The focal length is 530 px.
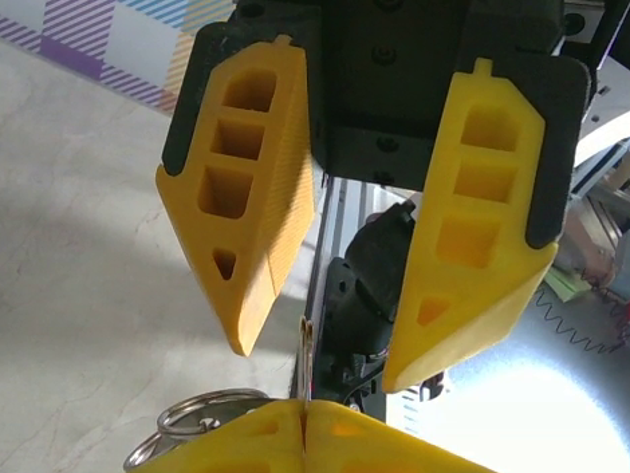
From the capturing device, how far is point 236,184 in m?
0.110

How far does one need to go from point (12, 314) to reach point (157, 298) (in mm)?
114

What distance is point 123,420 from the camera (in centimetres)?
37.2

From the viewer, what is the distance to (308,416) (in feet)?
0.274

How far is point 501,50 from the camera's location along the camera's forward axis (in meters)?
0.110

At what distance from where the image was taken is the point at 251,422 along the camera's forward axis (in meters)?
0.081

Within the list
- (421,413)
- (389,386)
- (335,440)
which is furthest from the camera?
(421,413)

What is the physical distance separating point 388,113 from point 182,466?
10.8 centimetres

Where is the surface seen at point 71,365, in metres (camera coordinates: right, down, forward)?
(-0.180, 0.095, 0.384)

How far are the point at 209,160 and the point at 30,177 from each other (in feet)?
1.510

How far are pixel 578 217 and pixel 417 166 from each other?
909 mm

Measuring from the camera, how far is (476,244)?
10.3cm

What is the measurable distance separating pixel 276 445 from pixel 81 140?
1.844ft

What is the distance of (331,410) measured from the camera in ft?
0.280

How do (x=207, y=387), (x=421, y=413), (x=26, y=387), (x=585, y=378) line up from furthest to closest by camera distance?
1. (x=585, y=378)
2. (x=421, y=413)
3. (x=207, y=387)
4. (x=26, y=387)

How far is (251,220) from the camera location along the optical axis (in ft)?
0.343

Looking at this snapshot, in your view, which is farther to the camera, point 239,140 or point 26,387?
point 26,387

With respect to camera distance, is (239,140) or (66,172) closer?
(239,140)

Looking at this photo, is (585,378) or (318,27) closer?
(318,27)

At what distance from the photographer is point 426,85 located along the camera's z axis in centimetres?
13.7

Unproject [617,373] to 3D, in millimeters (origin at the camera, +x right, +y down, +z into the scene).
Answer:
(383, 173, 675)

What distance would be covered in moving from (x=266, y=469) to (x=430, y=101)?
104 mm

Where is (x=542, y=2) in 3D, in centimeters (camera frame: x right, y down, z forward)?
(4.9, -5.0, 11.3)
